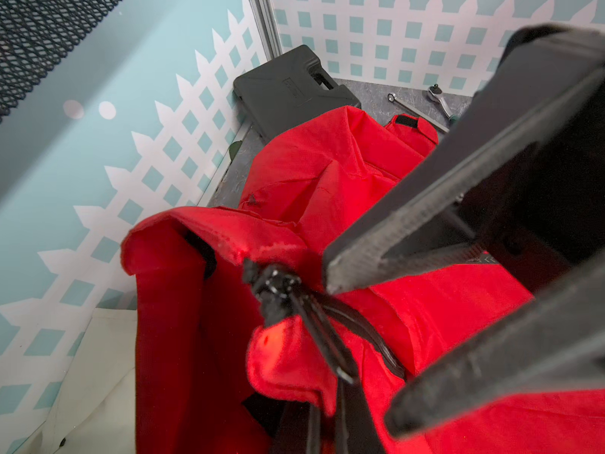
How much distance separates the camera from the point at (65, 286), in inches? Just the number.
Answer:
14.4
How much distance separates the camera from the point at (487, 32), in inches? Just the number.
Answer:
17.3
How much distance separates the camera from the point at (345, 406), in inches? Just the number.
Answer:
2.7
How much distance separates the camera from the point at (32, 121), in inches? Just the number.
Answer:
11.8
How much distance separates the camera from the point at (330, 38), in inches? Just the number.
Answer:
22.5
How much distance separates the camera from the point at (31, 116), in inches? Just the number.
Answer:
11.7
